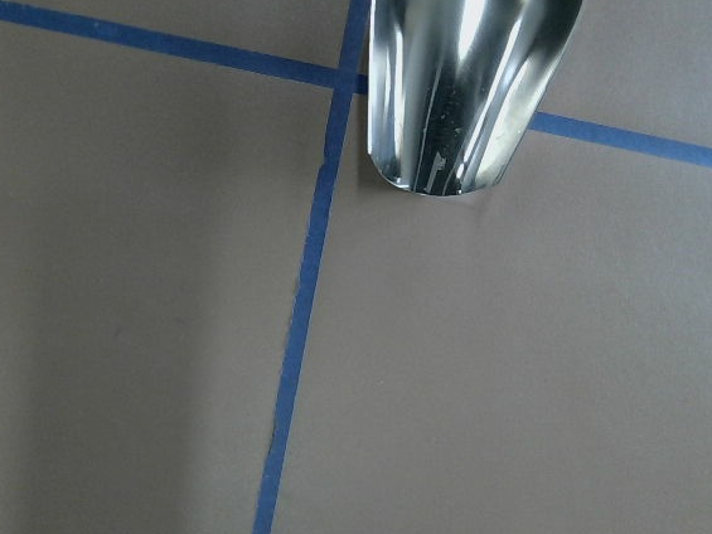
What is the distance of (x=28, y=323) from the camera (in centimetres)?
30.1

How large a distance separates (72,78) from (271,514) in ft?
0.826

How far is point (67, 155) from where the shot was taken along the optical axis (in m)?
0.294

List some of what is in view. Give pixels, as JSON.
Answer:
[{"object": "metal scoop", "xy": [473, 64]}]

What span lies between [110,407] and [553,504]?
25.2 centimetres

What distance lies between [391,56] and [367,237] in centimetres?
9.2

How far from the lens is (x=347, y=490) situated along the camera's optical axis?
32.4 centimetres

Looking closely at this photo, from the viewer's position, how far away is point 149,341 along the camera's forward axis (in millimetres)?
307

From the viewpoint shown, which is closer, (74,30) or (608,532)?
(74,30)

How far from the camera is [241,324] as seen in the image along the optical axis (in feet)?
1.017

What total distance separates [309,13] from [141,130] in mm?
104

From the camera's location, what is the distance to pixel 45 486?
310mm

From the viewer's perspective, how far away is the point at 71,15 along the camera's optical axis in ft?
0.945

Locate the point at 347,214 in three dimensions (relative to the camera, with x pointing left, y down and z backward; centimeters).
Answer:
(0.5, -2.8, -30.9)

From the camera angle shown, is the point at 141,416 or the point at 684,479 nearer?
the point at 141,416

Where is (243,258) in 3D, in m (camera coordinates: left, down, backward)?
(0.059, -0.004, -0.307)

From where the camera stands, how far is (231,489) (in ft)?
1.045

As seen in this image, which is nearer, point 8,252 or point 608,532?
point 8,252
